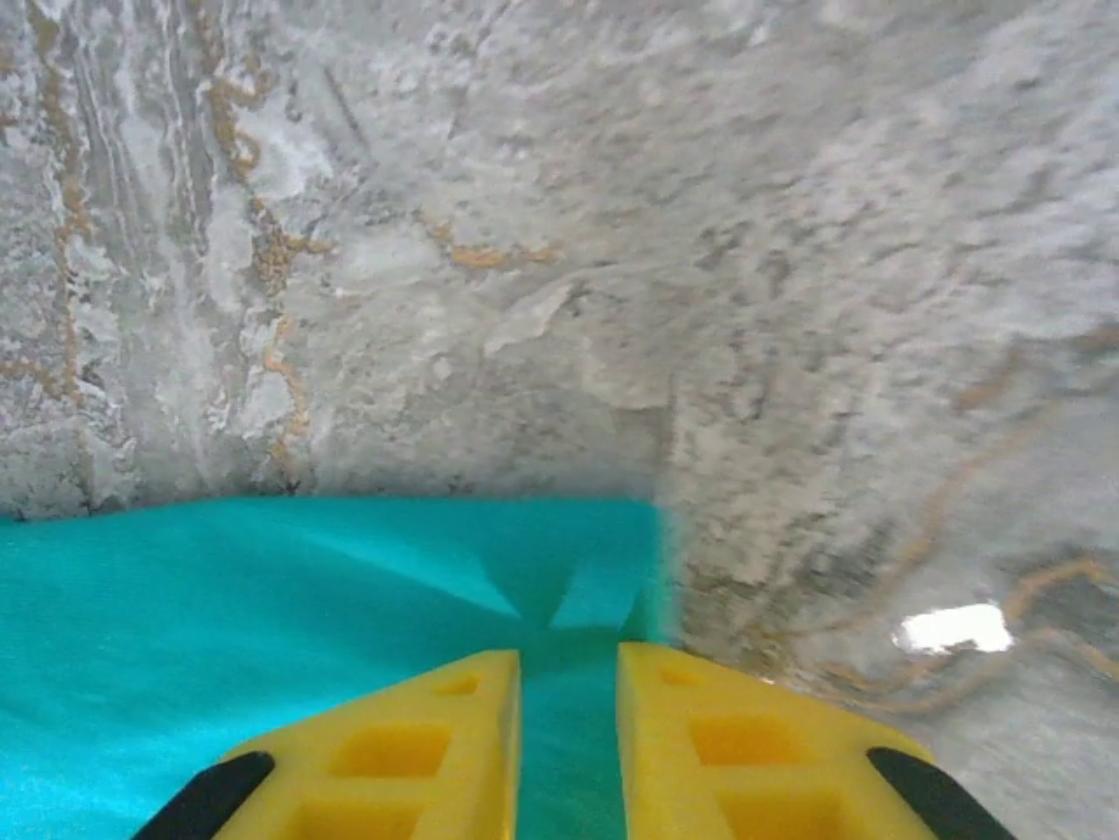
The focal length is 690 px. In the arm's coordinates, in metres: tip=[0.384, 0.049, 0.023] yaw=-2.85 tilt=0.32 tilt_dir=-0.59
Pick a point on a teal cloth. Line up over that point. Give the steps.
Teal cloth: at (168, 634)
Where the gripper would land: (577, 656)
Offset right in the picture ≈ -0.067 m
Offset up in the picture ≈ -0.002 m
Picture right, in the arm's axes = (cos(yaw), sin(yaw)) = (cos(-2.85), sin(-2.85)) = (-0.958, -0.287)
Picture up, in the arm's axes = (-sin(yaw), cos(yaw)) = (0.287, -0.958)
Move = offset right · picture right + offset up · picture up = -0.067 · (-0.958, -0.287) + (-0.002) · (0.287, -0.958) = (0.064, 0.021) m
Target = tip + move = (0.384, 0.049) + (0.064, 0.021) = (0.448, 0.070) m
Distance to move = √(0.064² + 0.021²) = 0.067 m
Lined up before moving (within 0.02 m)? 0.067 ≥ 0.02, so no
